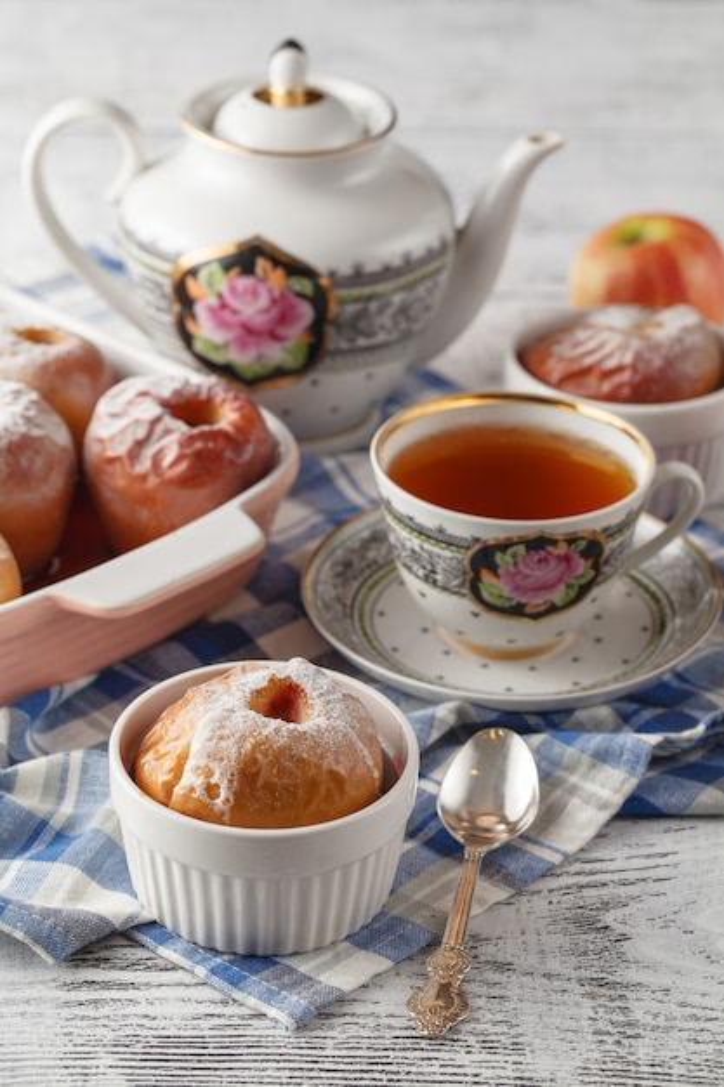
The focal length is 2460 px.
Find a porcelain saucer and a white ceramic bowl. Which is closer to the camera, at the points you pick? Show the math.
Porcelain saucer: pixel (535, 683), depth ~ 88.4 cm
White ceramic bowl: pixel (263, 863), depth ~ 73.5 cm
Depths: 73.5 < 88.4
Closer to the camera: white ceramic bowl
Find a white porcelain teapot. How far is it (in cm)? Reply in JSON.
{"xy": [294, 240], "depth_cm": 99.9}
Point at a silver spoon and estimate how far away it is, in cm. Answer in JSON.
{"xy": [478, 825], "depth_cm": 79.6}
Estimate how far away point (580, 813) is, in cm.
81.9
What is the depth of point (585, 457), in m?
0.905
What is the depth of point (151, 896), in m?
0.761
